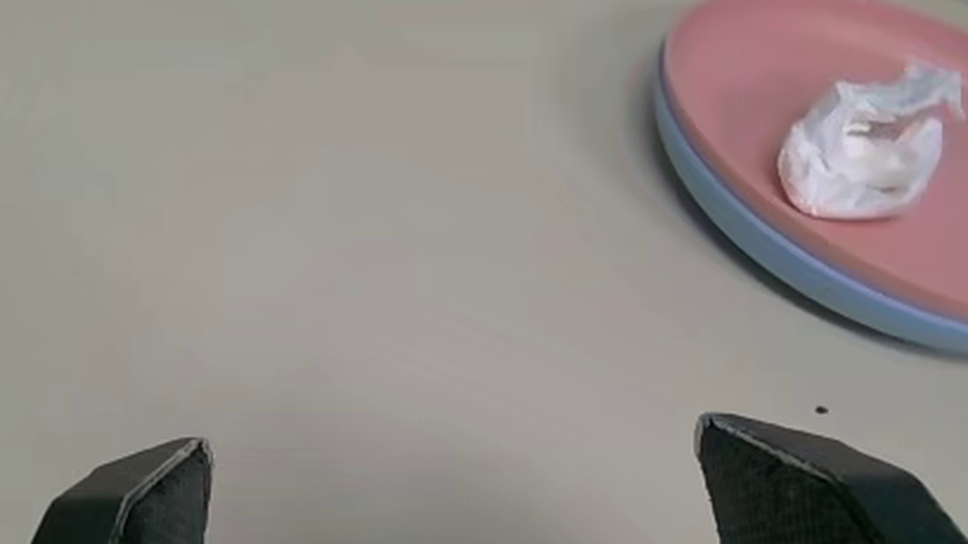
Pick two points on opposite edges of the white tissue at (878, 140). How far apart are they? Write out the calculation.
Physical span ≈ 4.7 cm
Endpoints: (812, 108), (933, 168)
Span in pixels = √((933 - 812)² + (168 - 108)²) = 135 px
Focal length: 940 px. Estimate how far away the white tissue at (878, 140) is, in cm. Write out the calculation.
Distance from the camera = focal length × physical span / span in pixels = 940 × 4.7 / 135 = 32.7 cm
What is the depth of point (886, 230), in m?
0.333
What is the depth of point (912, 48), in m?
0.398
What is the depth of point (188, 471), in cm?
9.2
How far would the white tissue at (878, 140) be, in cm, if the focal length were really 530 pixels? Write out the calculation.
Distance from the camera = focal length × physical span / span in pixels = 530 × 4.7 / 135 = 18.5 cm
